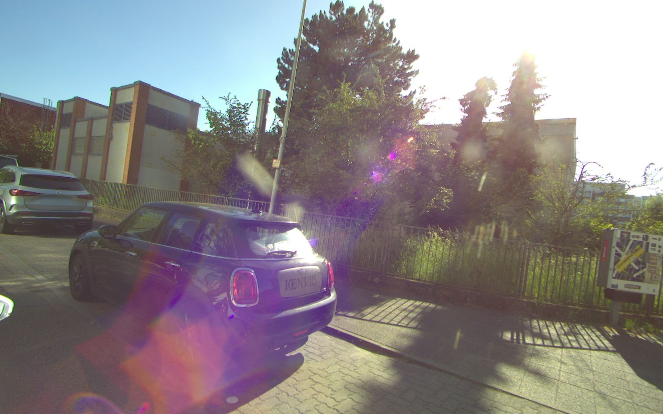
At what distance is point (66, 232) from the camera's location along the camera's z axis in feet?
31.3

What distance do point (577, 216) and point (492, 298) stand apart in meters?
6.89

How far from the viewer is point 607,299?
6.56m

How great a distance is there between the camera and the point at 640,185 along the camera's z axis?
31.8ft

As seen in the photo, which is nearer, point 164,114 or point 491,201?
point 491,201

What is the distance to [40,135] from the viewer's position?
38.8 metres

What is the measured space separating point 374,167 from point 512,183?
6609 mm

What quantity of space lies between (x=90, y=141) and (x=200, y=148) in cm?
1063

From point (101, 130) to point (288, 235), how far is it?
19892 millimetres

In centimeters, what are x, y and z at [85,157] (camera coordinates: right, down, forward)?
(-1443, -330, 1987)

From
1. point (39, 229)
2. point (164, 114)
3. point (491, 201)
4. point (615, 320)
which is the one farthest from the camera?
point (164, 114)

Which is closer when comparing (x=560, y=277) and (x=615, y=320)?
(x=615, y=320)

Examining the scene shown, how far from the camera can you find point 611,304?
6880 millimetres

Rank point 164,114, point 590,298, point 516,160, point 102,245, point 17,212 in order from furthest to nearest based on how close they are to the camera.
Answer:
point 164,114
point 516,160
point 17,212
point 590,298
point 102,245

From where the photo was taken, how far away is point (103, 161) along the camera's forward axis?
1832cm

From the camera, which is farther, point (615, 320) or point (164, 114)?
point (164, 114)

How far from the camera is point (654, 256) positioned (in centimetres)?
600

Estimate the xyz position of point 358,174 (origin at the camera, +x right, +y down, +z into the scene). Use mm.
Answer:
(782, -1243, 10431)

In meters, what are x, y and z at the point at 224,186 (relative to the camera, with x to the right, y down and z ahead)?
(-4.88, -1.27, 15.28)

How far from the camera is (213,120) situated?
46.4ft

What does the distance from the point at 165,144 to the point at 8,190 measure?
1067 centimetres

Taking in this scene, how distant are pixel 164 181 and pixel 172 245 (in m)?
16.3

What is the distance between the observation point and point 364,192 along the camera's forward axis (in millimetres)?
10099
